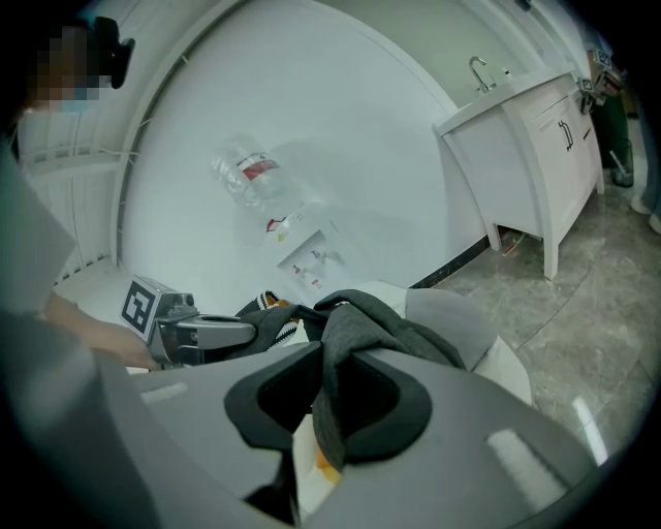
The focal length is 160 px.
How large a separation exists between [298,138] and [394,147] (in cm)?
48.8

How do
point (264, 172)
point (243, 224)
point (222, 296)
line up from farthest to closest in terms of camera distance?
point (222, 296), point (243, 224), point (264, 172)

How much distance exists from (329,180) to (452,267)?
0.912 meters

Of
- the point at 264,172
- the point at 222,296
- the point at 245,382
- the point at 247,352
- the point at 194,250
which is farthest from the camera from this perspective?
the point at 222,296

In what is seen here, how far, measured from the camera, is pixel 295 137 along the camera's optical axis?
68.0cm

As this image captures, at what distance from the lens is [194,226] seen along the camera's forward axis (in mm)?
961

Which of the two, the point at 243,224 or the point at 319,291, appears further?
the point at 243,224

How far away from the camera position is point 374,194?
29.86 inches

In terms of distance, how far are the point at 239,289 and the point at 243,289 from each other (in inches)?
1.67

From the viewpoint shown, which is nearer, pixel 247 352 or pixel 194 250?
pixel 247 352

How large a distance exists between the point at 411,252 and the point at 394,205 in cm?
29.4

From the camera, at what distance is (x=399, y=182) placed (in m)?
0.716

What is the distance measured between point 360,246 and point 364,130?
24.24 inches

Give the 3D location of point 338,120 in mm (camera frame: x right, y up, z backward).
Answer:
(36, 726, -624)

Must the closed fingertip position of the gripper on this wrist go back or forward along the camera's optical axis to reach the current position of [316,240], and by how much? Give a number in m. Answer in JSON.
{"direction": "forward", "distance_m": 0.461}

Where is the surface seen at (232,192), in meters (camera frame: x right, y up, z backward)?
(-0.420, 0.308, -0.573)

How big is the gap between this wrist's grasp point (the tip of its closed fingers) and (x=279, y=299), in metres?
1.087

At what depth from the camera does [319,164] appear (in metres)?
0.729

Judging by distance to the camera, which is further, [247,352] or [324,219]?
[324,219]

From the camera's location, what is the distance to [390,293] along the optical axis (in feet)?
1.499

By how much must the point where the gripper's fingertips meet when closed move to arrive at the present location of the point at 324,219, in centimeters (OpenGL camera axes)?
(-1.6, 21.8, -45.5)

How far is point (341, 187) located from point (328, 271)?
45.1 centimetres

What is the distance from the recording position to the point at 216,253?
1.027 metres

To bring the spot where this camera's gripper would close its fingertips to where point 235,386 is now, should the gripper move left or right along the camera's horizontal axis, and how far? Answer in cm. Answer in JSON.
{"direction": "left", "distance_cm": 3.4}

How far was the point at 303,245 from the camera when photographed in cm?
57.5

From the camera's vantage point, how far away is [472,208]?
697 millimetres

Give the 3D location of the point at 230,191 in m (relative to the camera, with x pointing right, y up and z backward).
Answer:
(-0.434, 0.316, -0.576)
